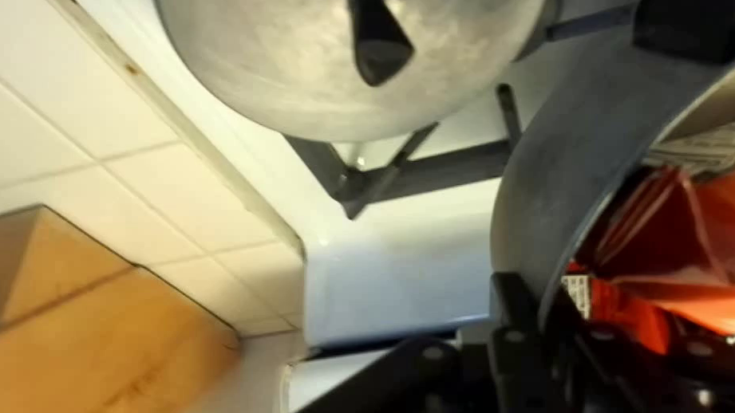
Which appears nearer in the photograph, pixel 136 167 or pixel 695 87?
pixel 695 87

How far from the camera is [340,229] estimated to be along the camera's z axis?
0.425m

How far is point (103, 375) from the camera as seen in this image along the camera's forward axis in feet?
1.299

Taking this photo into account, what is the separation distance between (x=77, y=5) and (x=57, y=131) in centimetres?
8.9

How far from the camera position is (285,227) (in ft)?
1.392

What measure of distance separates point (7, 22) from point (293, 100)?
0.444ft

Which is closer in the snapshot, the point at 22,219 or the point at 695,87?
the point at 695,87

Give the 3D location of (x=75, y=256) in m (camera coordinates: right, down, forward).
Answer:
(-0.191, 0.034, 0.405)

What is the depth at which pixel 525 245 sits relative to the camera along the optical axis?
0.501 ft

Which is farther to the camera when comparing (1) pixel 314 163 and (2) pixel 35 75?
(1) pixel 314 163

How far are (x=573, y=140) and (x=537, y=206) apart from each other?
0.019 m

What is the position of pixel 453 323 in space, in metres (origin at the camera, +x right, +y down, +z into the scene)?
(0.057, 0.078, 0.380)

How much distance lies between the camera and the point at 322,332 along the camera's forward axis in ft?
1.354

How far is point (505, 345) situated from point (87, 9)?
0.252 metres

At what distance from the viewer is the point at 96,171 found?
14.43 inches

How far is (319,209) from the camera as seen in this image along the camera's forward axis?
0.409 meters

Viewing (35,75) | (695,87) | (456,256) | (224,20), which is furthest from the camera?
(456,256)

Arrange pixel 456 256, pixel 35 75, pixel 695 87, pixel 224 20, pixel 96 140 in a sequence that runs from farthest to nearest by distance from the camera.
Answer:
pixel 456 256 > pixel 96 140 > pixel 35 75 > pixel 224 20 > pixel 695 87

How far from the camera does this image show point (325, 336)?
410mm

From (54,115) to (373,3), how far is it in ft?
0.665

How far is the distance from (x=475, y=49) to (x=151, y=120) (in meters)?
0.187

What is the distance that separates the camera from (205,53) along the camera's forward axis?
0.239m

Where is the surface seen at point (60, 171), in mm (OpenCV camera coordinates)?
(-180, -20, 367)
